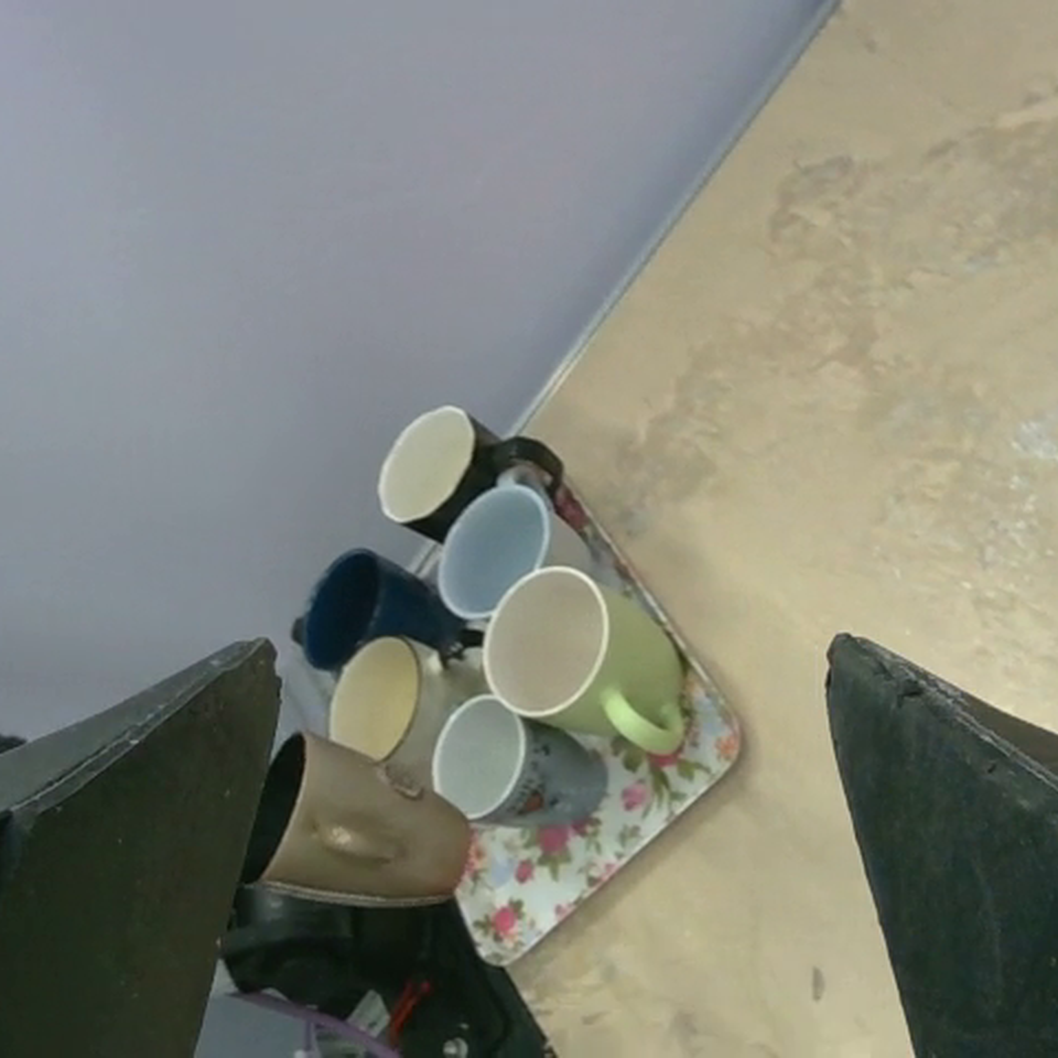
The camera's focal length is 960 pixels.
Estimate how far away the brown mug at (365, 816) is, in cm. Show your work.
True span ≈ 5.6 cm
Endpoints: (343, 902), (380, 763)
Apparent span = √((380 - 343)² + (902 - 763)²) = 144 px
Distance = focal length × true span / apparent span = 960 × 5.6 / 144 = 37.3 cm
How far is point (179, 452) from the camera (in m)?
0.69
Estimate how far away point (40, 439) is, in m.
0.64
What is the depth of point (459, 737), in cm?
54.8
